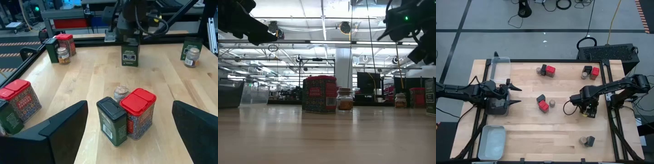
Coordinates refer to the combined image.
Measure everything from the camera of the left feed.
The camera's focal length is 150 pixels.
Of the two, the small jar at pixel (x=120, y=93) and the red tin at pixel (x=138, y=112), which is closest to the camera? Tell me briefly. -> Should be the red tin.
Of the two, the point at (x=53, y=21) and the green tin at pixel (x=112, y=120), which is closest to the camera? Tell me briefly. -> Should be the green tin at pixel (x=112, y=120).
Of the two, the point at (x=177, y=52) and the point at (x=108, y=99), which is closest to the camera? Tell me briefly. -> Should be the point at (x=108, y=99).
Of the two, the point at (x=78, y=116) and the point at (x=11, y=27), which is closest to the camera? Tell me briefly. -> Should be the point at (x=78, y=116).
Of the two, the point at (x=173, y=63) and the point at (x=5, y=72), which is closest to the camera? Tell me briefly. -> Should be the point at (x=173, y=63).
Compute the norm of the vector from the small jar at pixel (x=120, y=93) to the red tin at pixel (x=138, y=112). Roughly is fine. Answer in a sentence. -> It's about 88 millimetres.
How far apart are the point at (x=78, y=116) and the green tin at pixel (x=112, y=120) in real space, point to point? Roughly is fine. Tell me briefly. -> 165 millimetres or so.
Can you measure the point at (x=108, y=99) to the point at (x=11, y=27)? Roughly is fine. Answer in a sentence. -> They're about 4496 millimetres apart.
